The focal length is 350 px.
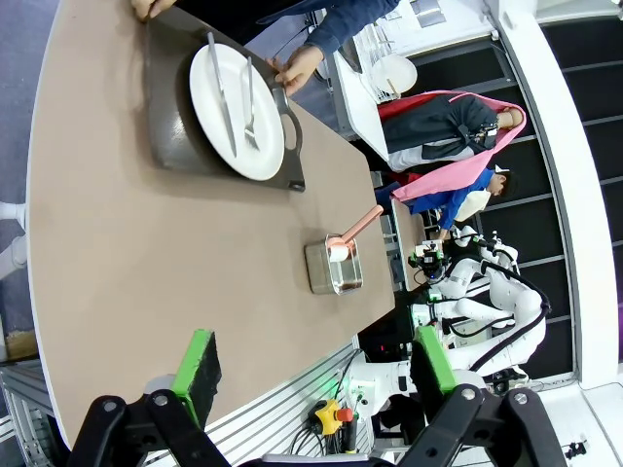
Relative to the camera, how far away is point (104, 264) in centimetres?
32.0

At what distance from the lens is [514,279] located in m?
1.104

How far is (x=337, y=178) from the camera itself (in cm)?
97.5

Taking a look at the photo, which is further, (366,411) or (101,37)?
(366,411)

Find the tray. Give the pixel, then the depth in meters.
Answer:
(170, 146), 0.428 meters

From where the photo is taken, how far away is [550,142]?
3.761 metres

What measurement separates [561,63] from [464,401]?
5.531 metres

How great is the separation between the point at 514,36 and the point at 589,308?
389.7cm

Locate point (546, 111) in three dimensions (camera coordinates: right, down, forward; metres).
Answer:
(3.135, -1.695, 3.754)

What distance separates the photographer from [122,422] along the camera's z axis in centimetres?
9.1

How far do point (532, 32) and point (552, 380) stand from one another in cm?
493.9

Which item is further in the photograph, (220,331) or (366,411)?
(366,411)

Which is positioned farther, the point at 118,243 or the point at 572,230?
the point at 572,230

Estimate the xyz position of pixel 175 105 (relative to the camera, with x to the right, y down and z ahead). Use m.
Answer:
(-0.189, -0.187, 0.447)

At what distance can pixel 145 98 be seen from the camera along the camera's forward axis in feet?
1.328

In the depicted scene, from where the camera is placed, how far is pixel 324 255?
686mm

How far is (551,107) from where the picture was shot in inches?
146.45

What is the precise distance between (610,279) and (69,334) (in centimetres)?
519.1
